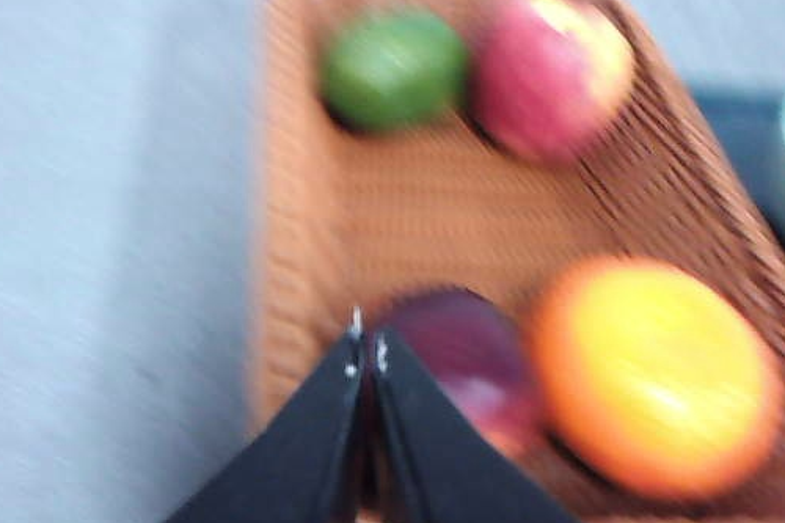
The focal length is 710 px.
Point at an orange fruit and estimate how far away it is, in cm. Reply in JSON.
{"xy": [663, 388], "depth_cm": 21.9}
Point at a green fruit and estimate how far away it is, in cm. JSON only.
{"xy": [394, 66], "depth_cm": 32.4}
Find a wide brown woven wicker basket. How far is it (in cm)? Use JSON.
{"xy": [366, 215], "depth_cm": 32.5}
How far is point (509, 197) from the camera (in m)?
0.349
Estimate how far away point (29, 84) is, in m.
0.367
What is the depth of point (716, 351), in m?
0.225
